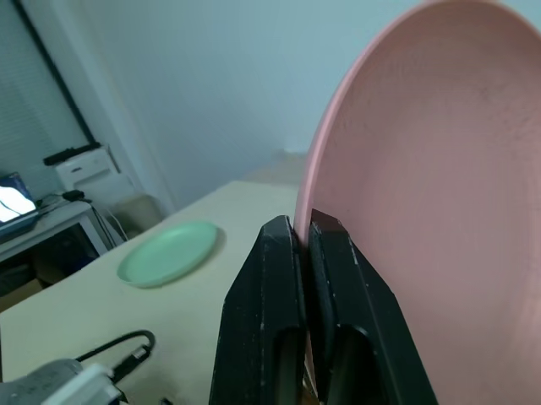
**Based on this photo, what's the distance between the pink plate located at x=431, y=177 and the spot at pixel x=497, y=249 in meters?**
I'd say 0.054 m.

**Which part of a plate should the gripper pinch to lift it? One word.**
Rim

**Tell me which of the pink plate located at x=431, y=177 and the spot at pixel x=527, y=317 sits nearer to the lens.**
The pink plate located at x=431, y=177 is nearer the lens.

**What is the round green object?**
It is a shallow green plate lying on the table.

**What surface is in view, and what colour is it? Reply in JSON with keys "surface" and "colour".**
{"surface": "table", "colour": "cream"}

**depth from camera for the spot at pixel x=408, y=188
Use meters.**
Looks like 0.127 m.

